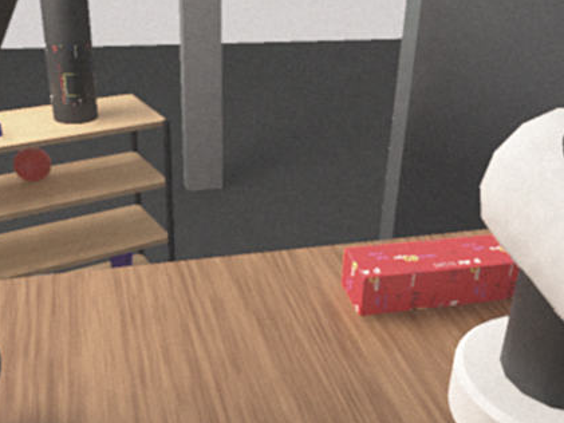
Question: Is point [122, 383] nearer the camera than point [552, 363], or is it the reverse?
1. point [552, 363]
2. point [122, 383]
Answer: 1

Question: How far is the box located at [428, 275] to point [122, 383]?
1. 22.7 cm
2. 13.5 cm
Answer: 1

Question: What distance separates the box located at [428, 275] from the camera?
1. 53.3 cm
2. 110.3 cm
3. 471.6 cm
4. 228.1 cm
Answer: 1

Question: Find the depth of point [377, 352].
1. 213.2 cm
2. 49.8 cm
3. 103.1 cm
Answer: 2

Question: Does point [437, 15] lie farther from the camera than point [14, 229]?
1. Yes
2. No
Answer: 2

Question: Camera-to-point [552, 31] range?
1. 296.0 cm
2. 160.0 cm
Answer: 2

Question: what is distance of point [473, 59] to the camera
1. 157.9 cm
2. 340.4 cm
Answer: 1

